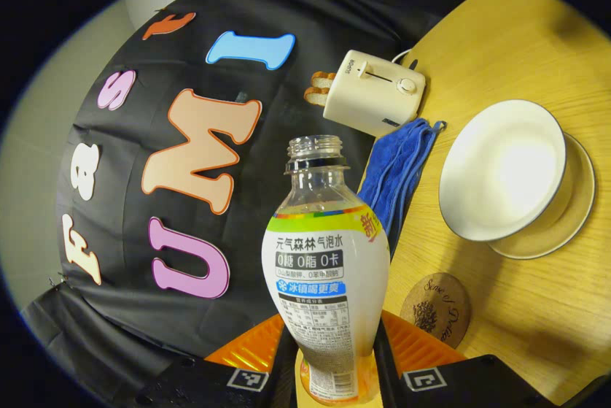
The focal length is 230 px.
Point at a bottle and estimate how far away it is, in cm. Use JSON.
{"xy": [325, 241], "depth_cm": 8.2}
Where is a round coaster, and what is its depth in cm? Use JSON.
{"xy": [435, 302], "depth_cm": 17.5}
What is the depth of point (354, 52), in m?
0.30
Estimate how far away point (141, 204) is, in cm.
55.1
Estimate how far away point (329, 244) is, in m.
0.08
